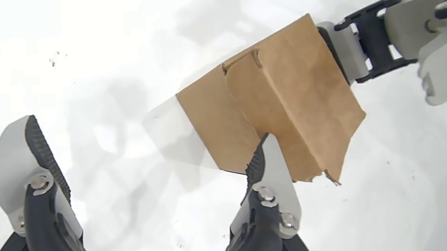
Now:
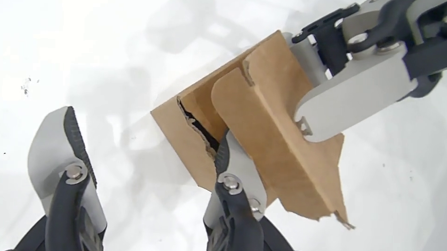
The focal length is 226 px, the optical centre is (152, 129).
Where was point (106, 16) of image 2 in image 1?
[139, 2]
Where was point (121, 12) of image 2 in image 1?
[153, 1]
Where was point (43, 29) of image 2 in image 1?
[80, 10]
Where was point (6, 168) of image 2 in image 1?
hidden
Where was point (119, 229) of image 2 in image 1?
[139, 206]
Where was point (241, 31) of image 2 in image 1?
[263, 28]
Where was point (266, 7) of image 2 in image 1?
[286, 7]
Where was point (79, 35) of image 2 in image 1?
[113, 18]
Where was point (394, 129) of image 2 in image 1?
[401, 132]
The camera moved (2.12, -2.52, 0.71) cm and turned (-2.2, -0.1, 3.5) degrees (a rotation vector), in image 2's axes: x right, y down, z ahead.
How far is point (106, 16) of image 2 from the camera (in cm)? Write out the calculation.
In image 1: (139, 2)
Lens distortion: small
Corrected for the turn = (139, 2) rotated by (2.2, 0.1, -3.5) degrees = (131, -9)
Parallax in x = 131 - 106 = 25 px
Pixels from centre = 131 - 152 = -21 px
Depth = (focal length × move right - pixels from centre × move ahead) / parallax = (226 × 2.12 - (-21) × 0.71) / 25 = (479.12 - (-14.91)) / 25 = 494.03 / 25 = 19.8 cm
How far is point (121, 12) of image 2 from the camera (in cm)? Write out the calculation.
In image 1: (153, 1)
Lens distortion: small
Corrected for the turn = (153, 1) rotated by (2.2, 0.1, -3.5) degrees = (145, -11)
Parallax in x = 145 - 121 = 24 px
Pixels from centre = 145 - 152 = -7 px
Depth = (focal length × move right - pixels from centre × move ahead) / parallax = (226 × 2.12 - (-7) × 0.71) / 24 = (479.12 - (-4.97)) / 24 = 484.09 / 24 = 20.2 cm
